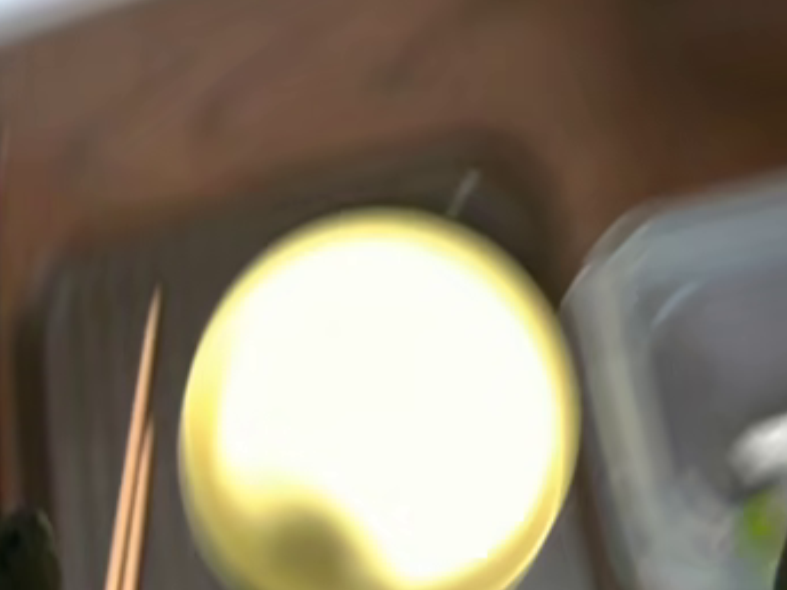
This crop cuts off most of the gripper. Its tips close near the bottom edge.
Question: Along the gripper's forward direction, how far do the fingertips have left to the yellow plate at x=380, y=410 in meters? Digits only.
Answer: 0.231

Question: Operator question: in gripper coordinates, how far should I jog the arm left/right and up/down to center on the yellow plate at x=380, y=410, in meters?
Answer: 0.014 to the left, 0.121 down

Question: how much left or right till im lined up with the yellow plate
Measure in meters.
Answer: 0.014 to the left

